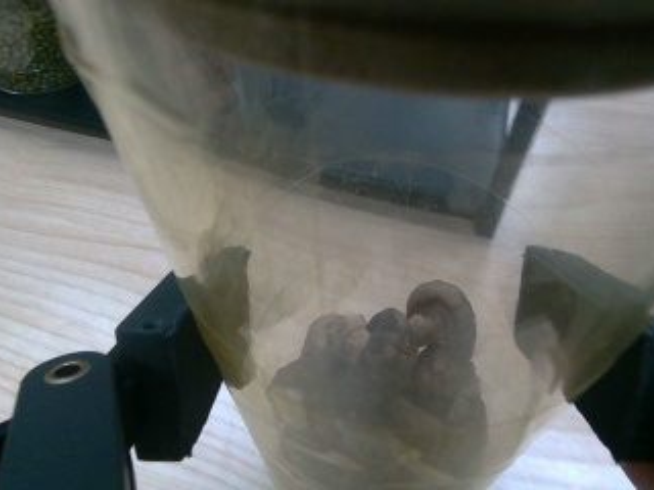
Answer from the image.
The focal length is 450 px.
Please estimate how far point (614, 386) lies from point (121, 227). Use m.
0.219 m.
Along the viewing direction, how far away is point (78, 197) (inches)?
9.5 in.
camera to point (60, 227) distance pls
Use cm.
22.8 cm.
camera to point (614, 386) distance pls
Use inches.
2.9 in.
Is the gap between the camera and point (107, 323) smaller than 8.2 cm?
No.
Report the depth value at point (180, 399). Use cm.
7.3 cm.
